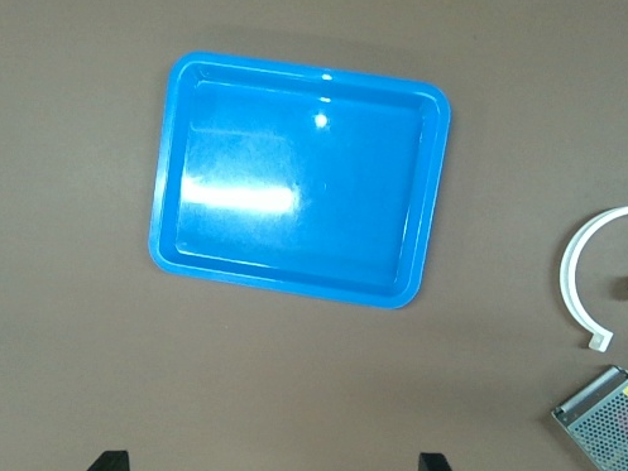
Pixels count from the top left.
- How far into the scene is the blue tray seen at (296, 182), counting from the camera? I need it in metres. Answer in JSON.
- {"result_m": 0.607}
- How much is the width of the blue tray seen at (296, 182)? I need it in metres. Answer in JSON.
- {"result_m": 0.332}
